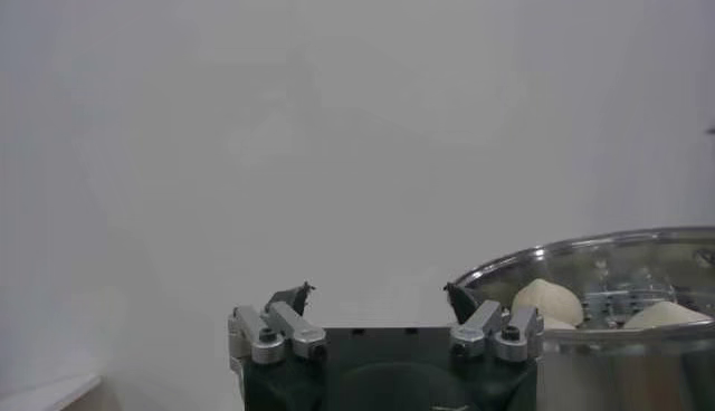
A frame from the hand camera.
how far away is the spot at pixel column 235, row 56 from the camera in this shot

0.654 metres

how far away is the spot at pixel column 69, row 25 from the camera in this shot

0.639 metres

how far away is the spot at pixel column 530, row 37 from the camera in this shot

0.661 metres

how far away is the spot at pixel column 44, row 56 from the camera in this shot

0.641 metres

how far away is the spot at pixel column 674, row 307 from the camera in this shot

0.287 metres

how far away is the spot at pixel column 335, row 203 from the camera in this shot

0.676 metres

